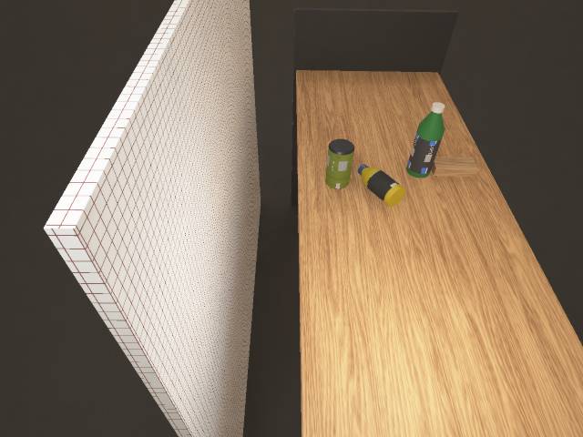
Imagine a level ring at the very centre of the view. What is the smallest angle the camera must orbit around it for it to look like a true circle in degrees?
43

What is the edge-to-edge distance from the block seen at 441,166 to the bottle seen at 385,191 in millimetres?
145

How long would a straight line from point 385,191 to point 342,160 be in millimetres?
135

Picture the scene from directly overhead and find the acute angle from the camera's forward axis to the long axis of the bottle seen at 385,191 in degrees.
35

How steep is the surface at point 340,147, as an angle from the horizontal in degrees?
2

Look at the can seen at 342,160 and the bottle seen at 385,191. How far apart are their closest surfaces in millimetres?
23

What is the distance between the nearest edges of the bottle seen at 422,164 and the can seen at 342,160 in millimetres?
175

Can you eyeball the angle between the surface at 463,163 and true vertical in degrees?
90

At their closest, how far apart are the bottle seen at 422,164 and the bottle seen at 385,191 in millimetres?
94

